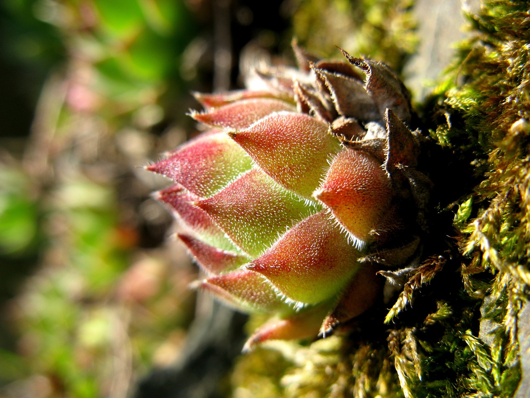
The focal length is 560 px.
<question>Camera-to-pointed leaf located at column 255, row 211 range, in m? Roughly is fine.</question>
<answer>The camera is separated from the pointed leaf located at column 255, row 211 by 0.05 m.</answer>
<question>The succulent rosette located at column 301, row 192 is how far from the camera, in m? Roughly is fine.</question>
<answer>From the lens, the succulent rosette located at column 301, row 192 is about 0.05 m away.</answer>
